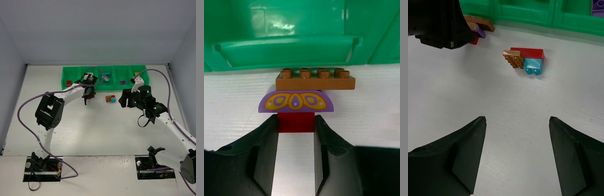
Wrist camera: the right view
Operator: 10 in forward along the gripper axis — would that still leave it short of the loose red brick located at 530,53? Yes or no?
Robot: no
Operator: left or right to line up w/ the loose red brick located at 530,53? Tell me briefly.
Robot: Going by the photo, right.
Operator: In the left-right direction, how far is the brown brick located at 513,59 from the fingers? Tell me briefly.
Robot: Maybe 0.3 in left.
Operator: you're the gripper. is the purple brick located at 600,7 less than 5.3 in from your fingertips? Yes or no?
Robot: no
Operator: Relative to the gripper, how far over to the left or right is the cyan brick located at 534,66? Tell me briefly.
Robot: 1.2 in right.
